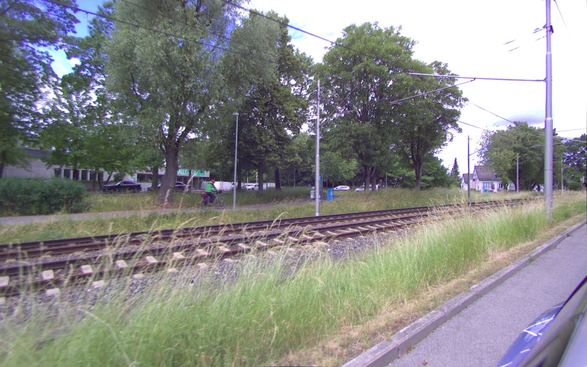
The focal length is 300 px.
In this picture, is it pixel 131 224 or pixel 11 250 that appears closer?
pixel 11 250

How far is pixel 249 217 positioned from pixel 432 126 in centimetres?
2743

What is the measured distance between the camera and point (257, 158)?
25.1 meters

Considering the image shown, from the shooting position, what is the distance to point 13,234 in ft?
35.4

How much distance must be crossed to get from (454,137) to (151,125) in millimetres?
34932

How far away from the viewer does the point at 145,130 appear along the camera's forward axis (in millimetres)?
19214

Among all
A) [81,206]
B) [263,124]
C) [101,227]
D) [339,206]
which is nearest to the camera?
[101,227]

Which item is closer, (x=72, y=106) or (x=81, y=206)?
(x=81, y=206)

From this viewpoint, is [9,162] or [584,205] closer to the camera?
[584,205]

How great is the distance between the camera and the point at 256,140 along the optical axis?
2481 cm

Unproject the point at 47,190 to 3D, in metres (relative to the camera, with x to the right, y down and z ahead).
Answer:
(-12.26, 0.53, 15.40)

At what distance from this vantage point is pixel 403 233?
11.1m

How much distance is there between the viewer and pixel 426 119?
32488 millimetres

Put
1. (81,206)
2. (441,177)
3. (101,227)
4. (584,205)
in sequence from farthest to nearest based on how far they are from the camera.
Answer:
(441,177) > (81,206) > (584,205) > (101,227)

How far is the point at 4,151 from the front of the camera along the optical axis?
103 ft

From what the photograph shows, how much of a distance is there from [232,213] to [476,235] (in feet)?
44.9

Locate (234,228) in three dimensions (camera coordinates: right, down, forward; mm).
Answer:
(-2293, 1938, 12664)

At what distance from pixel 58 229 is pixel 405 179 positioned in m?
63.4

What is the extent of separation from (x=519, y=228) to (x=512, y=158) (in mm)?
59622

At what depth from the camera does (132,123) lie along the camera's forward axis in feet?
59.0

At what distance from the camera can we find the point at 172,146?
20187mm

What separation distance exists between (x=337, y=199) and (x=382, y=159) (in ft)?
20.7

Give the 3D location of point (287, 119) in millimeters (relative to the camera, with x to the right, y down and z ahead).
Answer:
(-202, -4936, 25883)
